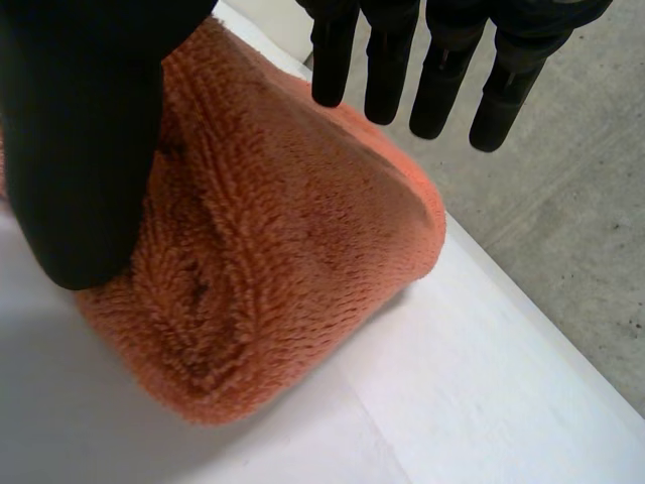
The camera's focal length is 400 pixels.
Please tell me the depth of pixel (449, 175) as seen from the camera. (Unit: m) 0.689 metres
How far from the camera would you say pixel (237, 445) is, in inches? 4.2 inches
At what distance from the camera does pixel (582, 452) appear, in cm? 25.3 centimetres
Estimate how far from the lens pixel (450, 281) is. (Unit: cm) 33.9 centimetres
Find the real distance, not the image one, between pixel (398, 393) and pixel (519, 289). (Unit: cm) 50.4 centimetres
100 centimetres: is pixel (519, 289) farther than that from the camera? no
